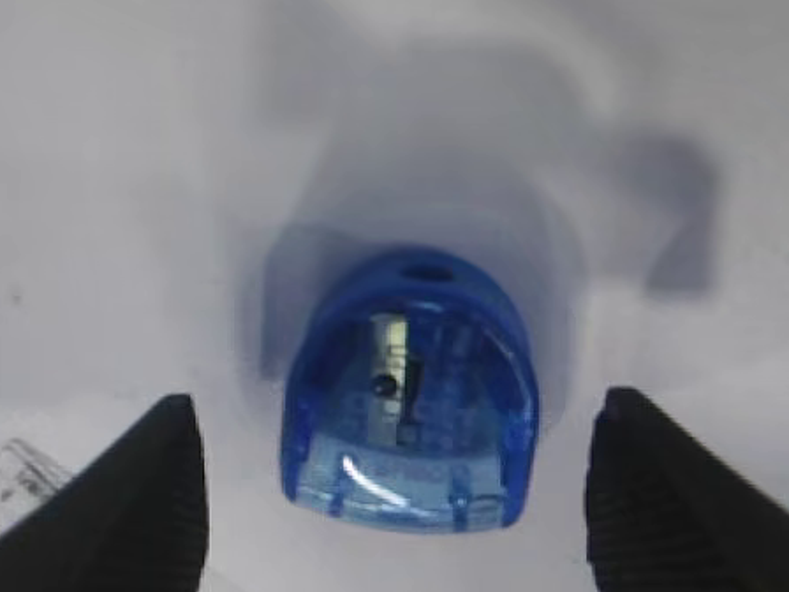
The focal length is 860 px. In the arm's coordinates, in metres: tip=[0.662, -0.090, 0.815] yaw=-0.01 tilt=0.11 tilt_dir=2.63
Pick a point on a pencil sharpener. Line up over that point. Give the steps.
Pencil sharpener: pixel (411, 390)
Spot straight below the gripper: (391, 410)
Offset right in the image ≈ 0.003 m
Offset up in the image ≈ 0.003 m
Image right, in the arm's axes = (cos(yaw), sin(yaw)) = (cos(-0.01), sin(-0.01)) = (1.000, -0.010)
Image up, in the arm's axes = (-sin(yaw), cos(yaw)) = (0.010, 1.000)
Move = offset right × image right + offset up × image up = 0.003 × (1.000, -0.010) + 0.003 × (0.010, 1.000) = (0.003, 0.003) m
New position = tip + move = (0.662, -0.090) + (0.003, 0.003) = (0.665, -0.087) m
Length of the move = √(0.003² + 0.003²) = 0.004 m
Lined up already (within 0.02 m)? 0.004 < 0.02, so yes
